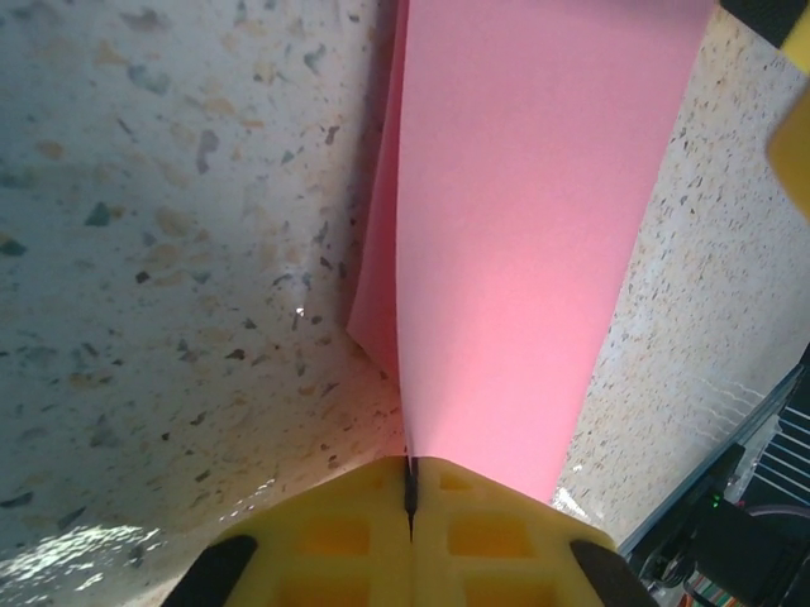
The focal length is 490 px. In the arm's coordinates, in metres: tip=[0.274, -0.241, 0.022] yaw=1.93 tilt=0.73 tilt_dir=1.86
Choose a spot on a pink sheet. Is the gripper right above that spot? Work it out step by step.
Pink sheet: pixel (529, 127)
Going straight down, the gripper lands at: (370, 445)
Offset right in the picture ≈ 0.040 m
Offset up in the picture ≈ 0.059 m
Picture right, in the arm's axes = (cos(yaw), sin(yaw)) = (cos(1.93), sin(1.93)) = (-0.352, 0.936)
Picture up, in the arm's axes = (-sin(yaw), cos(yaw)) = (-0.936, -0.352)
Move = offset right × picture right + offset up × picture up = 0.040 × (-0.352, 0.936) + 0.059 × (-0.936, -0.352) = (-0.069, 0.017) m
Target = tip + move = (0.274, -0.241) + (-0.069, 0.017) = (0.205, -0.224) m
Distance to move = √((-0.069)² + 0.017²) = 0.071 m
Lined up (within 0.02 m)? 0.071 ≥ 0.02, so no
